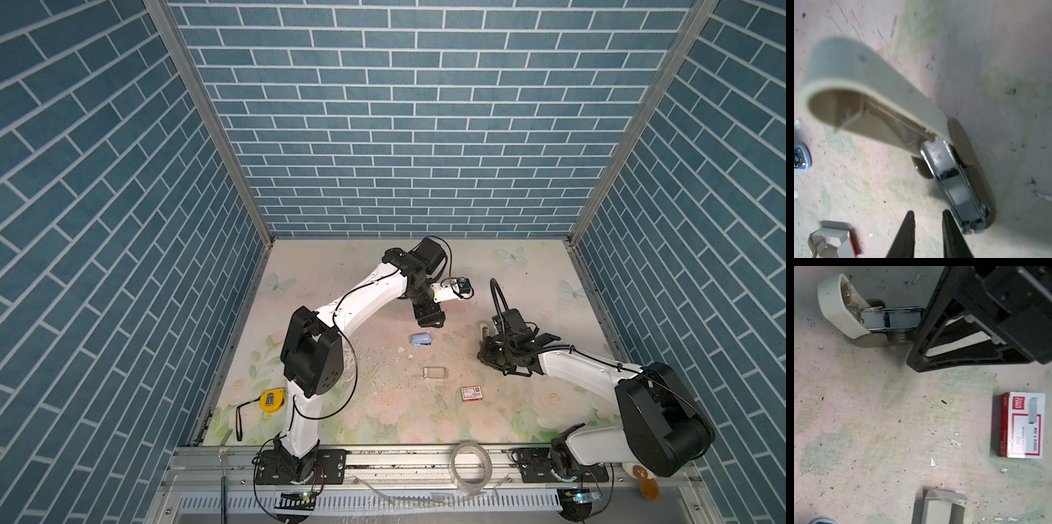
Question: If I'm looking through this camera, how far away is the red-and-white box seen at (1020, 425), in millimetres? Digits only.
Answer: 266

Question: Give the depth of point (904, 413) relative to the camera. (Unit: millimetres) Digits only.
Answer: 245

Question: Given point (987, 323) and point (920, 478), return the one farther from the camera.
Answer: point (920, 478)

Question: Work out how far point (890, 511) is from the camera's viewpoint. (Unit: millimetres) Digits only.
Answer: 229

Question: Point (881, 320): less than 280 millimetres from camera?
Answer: yes

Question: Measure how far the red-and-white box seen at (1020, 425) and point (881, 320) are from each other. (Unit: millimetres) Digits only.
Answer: 141

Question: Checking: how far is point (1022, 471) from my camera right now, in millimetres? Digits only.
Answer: 277

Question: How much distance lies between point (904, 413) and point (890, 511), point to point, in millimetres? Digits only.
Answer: 82

